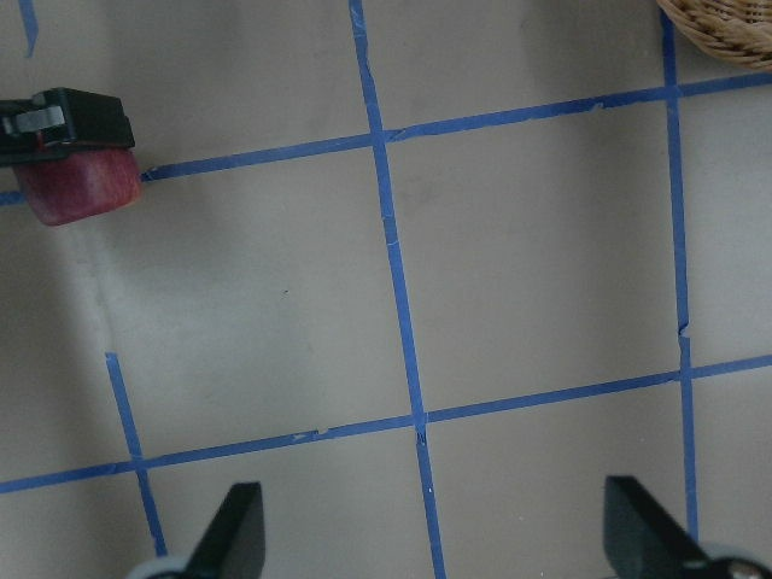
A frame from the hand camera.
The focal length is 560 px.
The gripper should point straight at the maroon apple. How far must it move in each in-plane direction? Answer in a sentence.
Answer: The sideways and vertical offset from the gripper's axis to the maroon apple is 20.6 centimeters to the left and 10.5 centimeters up.
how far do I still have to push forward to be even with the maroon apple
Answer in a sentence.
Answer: The fingertips would draw level with the maroon apple after a forward move of 20.7 centimeters.
